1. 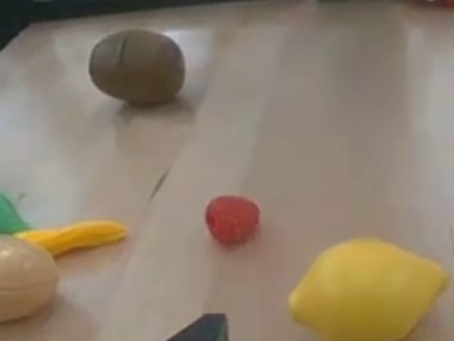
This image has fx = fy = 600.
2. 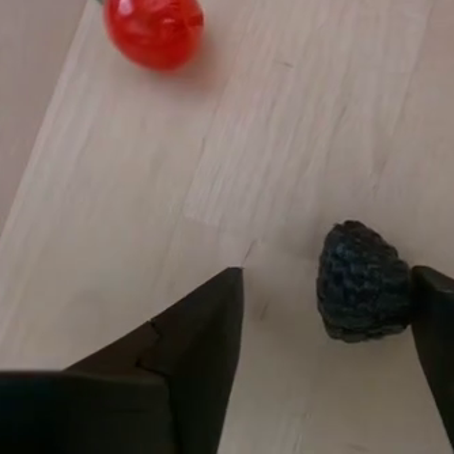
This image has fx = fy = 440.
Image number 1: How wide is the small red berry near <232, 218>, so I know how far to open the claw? 2.7 cm
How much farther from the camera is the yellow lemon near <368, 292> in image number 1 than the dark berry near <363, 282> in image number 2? 12.8 cm
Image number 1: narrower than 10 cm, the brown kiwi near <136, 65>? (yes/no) yes
